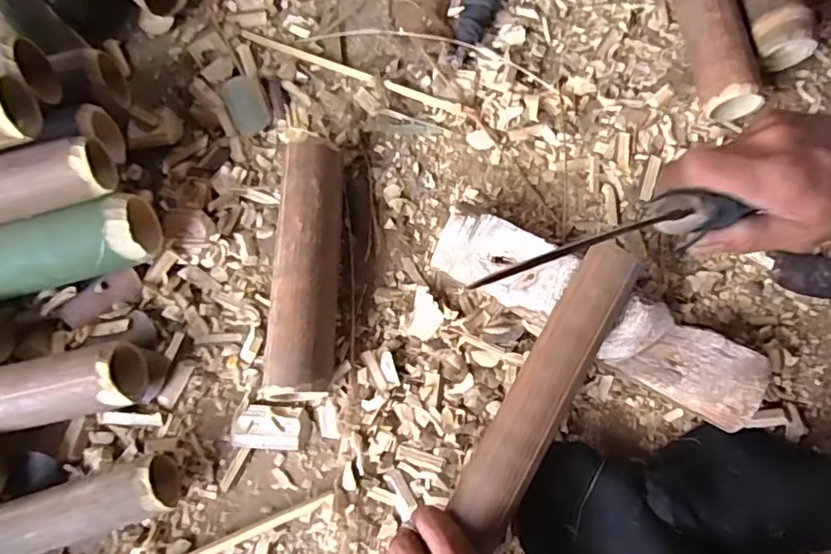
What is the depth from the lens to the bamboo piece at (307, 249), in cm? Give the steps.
Opposite edges: (317, 137), (297, 395)
Actual span across the line of sight ≈ 24.0 cm
Span in pixels = sqrt((317 - 297)^2 + (395 - 137)^2) = 259 px
Focal length ≈ 580 px
Distance = focal length * actual span / span in pixels = 580 * 24.0 / 259 = 53.7 cm
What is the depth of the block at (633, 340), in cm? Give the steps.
Opposite edges: (439, 235), (784, 418)
Actual span across the line of sight ≈ 35.2 cm
Span in pixels = sqrt((784 - 439)^2 + (418 - 235)^2) = 391 px
Distance = focal length * actual span / span in pixels = 580 * 35.2 / 391 = 52.2 cm
